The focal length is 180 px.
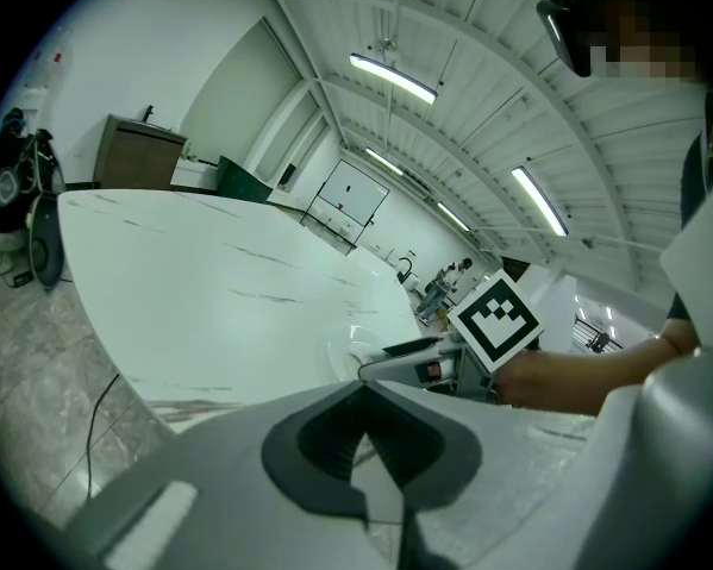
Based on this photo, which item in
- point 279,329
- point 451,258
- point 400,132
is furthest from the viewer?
point 451,258

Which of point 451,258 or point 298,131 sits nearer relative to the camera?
point 298,131

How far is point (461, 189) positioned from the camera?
354.6 cm

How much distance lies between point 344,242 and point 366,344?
492.4 centimetres

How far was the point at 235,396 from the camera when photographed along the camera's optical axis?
0.371 ft

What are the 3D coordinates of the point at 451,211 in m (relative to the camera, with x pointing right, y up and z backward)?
(2.560, 2.020, -4.320)

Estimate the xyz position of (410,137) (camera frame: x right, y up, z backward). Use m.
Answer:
(1.075, 3.052, -3.014)

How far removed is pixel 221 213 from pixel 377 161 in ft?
17.768

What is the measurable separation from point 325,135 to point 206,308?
5.565 meters

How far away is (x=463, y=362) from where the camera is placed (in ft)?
0.466

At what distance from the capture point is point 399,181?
4.490 meters

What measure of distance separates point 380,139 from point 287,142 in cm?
223.1

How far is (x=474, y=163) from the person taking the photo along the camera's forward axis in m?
2.359

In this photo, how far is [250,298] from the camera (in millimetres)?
216

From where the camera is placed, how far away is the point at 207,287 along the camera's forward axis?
0.180m

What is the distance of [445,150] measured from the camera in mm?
2384

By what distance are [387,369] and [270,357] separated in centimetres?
12.3

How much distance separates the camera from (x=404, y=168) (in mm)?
4319

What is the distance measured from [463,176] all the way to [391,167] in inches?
81.46

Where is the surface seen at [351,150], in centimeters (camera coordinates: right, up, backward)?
(-16.7, 408.0, -472.6)

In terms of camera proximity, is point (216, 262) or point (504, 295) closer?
point (504, 295)

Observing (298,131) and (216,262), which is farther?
(298,131)

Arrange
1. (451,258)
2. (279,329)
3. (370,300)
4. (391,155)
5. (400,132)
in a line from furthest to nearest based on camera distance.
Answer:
(451,258) > (391,155) > (400,132) > (370,300) > (279,329)
